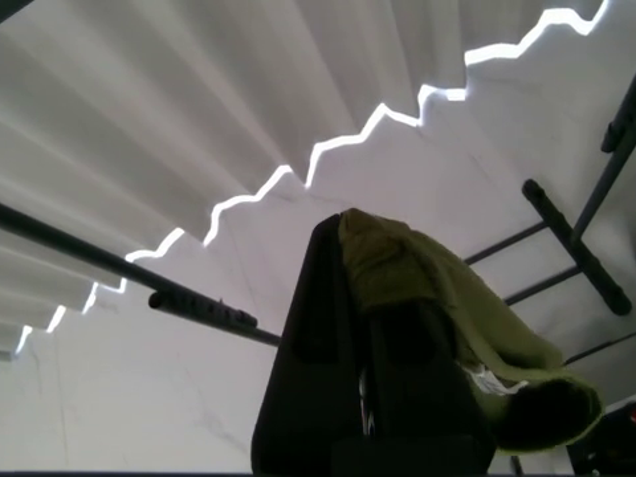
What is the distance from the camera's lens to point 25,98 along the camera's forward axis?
90.6 centimetres

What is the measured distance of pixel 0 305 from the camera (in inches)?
55.64

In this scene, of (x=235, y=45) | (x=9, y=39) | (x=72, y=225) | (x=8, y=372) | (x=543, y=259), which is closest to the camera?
(x=9, y=39)

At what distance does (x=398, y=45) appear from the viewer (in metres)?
1.143

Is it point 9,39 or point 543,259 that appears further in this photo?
point 543,259

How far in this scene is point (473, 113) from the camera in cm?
134.4

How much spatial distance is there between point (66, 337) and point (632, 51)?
209.9cm

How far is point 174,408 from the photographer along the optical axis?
1.326 metres

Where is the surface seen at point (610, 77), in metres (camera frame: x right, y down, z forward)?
(0.851, -0.469, 1.239)

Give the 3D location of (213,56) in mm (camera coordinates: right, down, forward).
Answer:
(-243, -429, 994)

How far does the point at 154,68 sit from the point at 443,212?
86.3cm

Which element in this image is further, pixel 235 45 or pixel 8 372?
pixel 8 372

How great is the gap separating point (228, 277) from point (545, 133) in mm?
1075

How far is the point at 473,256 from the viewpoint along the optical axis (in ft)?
3.887

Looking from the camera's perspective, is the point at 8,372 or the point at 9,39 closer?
the point at 9,39

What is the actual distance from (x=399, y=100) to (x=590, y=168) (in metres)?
0.574

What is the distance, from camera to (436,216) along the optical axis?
1.266 meters

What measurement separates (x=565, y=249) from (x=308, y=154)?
80.7cm

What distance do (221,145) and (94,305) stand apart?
829mm

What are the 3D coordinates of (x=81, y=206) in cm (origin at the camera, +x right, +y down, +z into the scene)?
(-69.3, -9.5, 123.0)

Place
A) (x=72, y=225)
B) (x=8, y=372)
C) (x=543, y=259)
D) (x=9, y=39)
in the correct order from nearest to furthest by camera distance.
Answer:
1. (x=9, y=39)
2. (x=543, y=259)
3. (x=72, y=225)
4. (x=8, y=372)

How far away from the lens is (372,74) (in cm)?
124.2

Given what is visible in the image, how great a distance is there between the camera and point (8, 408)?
1.541m
